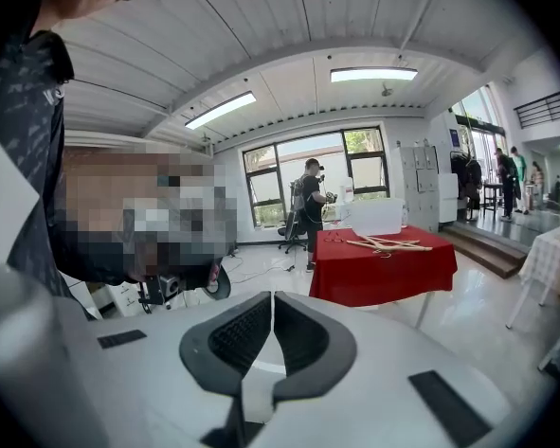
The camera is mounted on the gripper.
Which is at less depth: the spot at pixel (295,108) or the white box at (375,216)? (Use 'null' if it's out of view.)
Answer: The white box at (375,216)
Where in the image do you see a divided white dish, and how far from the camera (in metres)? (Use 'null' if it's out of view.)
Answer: null
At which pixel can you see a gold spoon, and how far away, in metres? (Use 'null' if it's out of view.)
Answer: null
